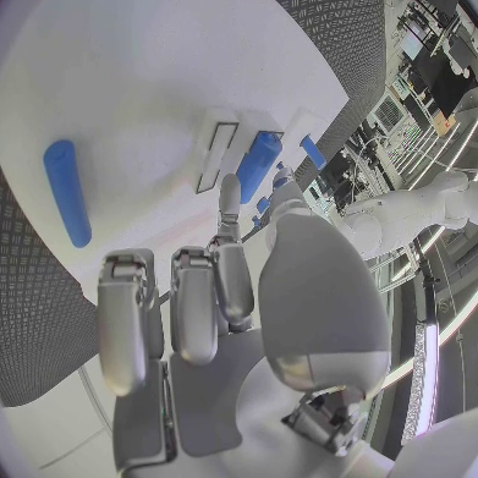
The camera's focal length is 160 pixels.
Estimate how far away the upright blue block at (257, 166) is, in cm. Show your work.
Actual size ~ 2.2 cm
Edge pixels: (244, 159), (267, 172)
Size in pixels = sqrt((267 - 244)**2 + (172 - 159)**2) = 26 px
Distance from the camera = focal length * actual size / size in pixels = 160 * 2.2 / 26 = 13.5 cm
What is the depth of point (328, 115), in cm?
22.9
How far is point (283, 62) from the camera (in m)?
0.10
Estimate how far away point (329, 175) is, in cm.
168.8
